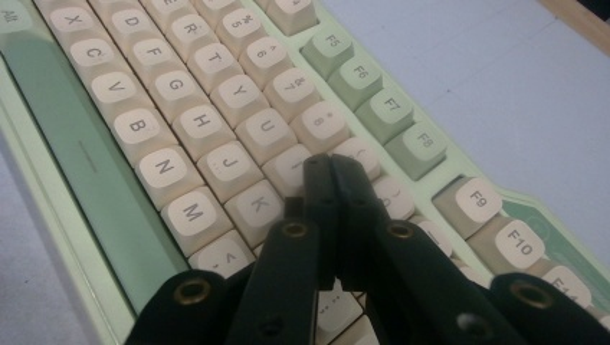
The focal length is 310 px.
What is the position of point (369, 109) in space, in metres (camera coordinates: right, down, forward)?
(0.025, -0.024, 0.123)

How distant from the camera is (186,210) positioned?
0.098 metres

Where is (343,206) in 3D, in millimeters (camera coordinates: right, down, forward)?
(9, 8, 75)

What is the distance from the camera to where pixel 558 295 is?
0.182ft

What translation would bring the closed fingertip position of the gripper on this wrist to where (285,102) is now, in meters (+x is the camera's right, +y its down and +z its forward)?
(-0.016, -0.033, 0.007)

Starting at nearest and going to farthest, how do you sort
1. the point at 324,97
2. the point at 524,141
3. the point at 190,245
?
1. the point at 190,245
2. the point at 324,97
3. the point at 524,141

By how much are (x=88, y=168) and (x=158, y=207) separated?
2.6 cm

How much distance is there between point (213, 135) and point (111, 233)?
0.145 ft

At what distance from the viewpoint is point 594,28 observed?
0.284 m

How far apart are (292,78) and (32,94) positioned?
92mm

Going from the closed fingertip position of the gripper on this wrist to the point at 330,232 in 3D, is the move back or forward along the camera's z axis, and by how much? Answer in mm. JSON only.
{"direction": "back", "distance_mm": 37}

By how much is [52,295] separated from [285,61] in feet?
0.390

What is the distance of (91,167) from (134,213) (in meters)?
0.021

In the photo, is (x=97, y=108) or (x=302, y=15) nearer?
(x=97, y=108)

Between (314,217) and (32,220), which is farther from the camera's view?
(32,220)

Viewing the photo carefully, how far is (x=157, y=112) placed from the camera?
0.114 m

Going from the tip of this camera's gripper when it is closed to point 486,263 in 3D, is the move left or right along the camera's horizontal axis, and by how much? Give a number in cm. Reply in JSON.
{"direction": "right", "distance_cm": 5.5}

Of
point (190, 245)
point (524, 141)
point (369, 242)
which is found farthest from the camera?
point (524, 141)

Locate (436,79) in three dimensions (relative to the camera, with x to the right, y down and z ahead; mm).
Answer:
(81, -56, 190)

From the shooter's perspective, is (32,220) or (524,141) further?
(524,141)

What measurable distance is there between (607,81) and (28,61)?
1.107 ft

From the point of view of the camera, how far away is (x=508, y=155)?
0.175m

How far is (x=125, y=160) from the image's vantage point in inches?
4.20

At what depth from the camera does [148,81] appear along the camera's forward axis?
11.8 centimetres

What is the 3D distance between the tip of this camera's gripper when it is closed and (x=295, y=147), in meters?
0.020

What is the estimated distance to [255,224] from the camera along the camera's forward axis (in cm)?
10.0

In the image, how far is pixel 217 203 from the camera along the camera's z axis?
4.10 inches
